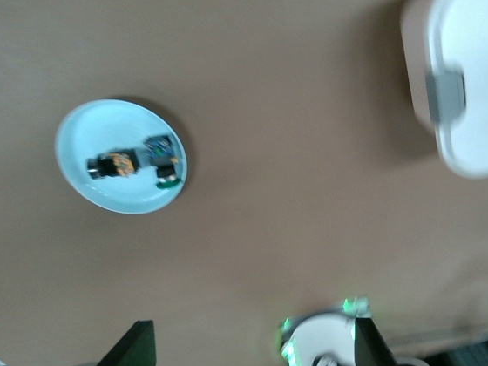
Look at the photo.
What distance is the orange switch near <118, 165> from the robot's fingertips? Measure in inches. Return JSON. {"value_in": 16.5}
